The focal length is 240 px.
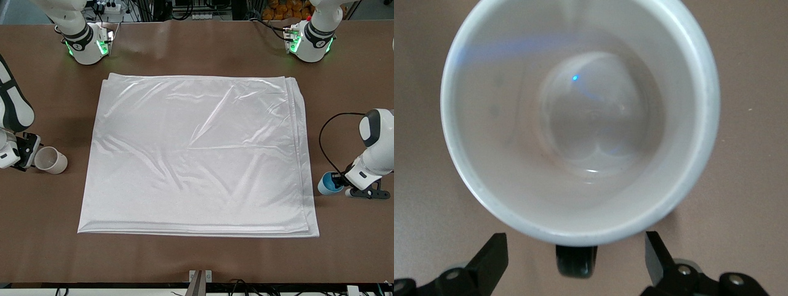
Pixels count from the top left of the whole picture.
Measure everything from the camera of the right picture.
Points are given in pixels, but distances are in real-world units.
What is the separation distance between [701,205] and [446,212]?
7.31 inches

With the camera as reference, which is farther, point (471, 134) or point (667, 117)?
point (667, 117)

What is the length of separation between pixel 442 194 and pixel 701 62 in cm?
19.1

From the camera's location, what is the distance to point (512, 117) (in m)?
0.14

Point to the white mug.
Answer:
(579,117)

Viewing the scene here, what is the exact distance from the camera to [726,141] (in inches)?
6.08

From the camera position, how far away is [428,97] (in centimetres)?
17.1

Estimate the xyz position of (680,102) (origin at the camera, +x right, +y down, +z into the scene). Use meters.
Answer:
(0.040, -0.021, 0.108)

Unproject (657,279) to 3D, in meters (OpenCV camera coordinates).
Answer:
(0.033, 0.066, 0.120)

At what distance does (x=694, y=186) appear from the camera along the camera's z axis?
0.16 meters

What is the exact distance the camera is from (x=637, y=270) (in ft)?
0.56

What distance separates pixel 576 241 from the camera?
0.09m

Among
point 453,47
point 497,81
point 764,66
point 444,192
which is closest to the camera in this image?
point 453,47

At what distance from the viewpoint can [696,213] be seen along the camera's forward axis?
0.16 meters

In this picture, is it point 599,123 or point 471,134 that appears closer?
point 471,134

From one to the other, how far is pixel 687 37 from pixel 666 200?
6.3 centimetres

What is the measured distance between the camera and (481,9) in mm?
91

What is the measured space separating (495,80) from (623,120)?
0.268 feet
